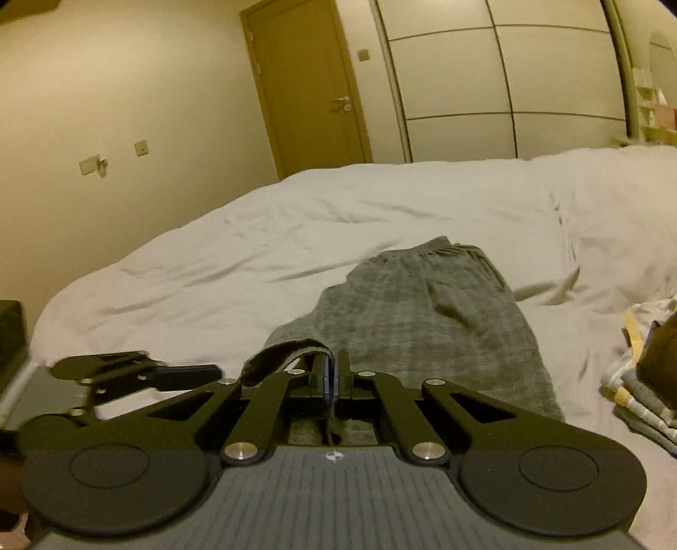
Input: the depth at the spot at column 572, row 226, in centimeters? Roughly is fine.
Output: 42
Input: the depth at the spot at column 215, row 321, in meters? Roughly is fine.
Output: 0.40
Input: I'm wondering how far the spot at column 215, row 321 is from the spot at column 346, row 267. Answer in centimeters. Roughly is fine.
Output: 21
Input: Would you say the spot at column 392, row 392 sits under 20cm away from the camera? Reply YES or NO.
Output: YES
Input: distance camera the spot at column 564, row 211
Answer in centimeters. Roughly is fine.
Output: 48
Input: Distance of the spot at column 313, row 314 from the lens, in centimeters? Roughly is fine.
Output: 37
